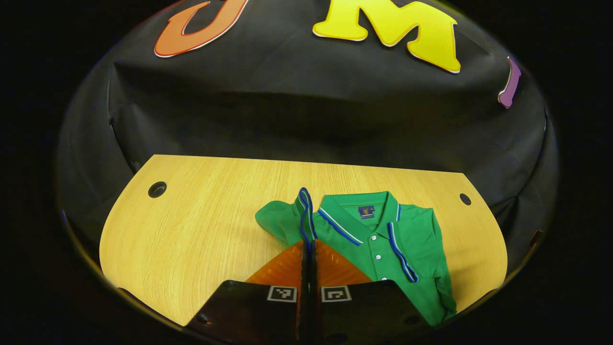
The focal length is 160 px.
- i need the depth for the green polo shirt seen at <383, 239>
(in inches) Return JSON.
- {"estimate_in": 8.2}
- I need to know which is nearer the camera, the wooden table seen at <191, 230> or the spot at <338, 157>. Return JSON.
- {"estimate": "wooden table seen at <191, 230>"}
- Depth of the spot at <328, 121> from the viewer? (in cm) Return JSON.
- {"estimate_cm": 27.8}
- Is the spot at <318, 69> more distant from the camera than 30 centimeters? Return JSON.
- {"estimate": false}
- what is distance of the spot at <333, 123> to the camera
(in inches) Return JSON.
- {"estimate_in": 11.0}
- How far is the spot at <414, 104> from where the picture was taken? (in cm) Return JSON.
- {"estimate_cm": 22.8}
